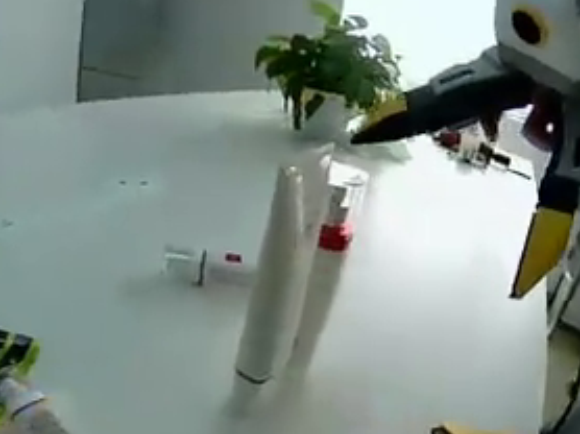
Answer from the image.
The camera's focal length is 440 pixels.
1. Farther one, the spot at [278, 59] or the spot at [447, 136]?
spot at [447, 136]
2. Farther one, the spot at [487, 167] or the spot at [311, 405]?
spot at [487, 167]
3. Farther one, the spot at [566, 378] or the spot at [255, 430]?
spot at [566, 378]
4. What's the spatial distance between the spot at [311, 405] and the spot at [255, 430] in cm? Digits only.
5.2
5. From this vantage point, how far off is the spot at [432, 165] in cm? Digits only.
113.3
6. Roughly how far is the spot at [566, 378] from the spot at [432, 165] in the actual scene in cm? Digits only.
132.7
